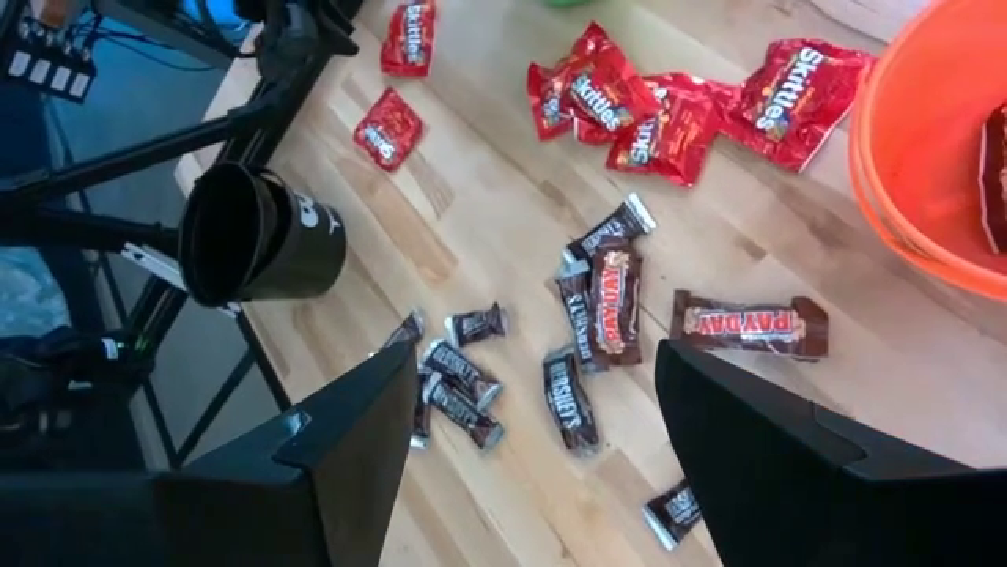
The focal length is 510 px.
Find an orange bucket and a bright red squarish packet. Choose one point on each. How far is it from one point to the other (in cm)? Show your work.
Orange bucket: pixel (935, 85), depth ≈ 26.3 cm
Bright red squarish packet: pixel (389, 128), depth ≈ 54.4 cm
Gap in the image plane ≈ 35.2 cm
Depth gap = 54.4 - 26.3 = 28.1 cm
Distance = √(gap in the image plane² + depth gap²) = √(35.2² + 28.1²) = 45.0 cm
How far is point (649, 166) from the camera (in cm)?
38.6
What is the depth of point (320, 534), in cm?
6.1
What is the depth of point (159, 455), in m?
2.333
